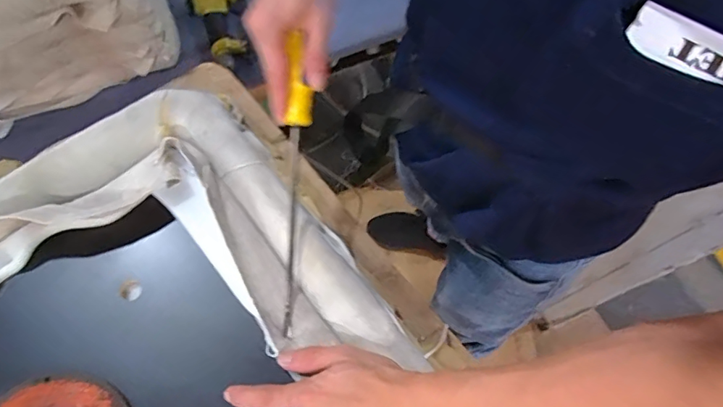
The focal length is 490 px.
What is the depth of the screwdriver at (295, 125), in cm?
45.5
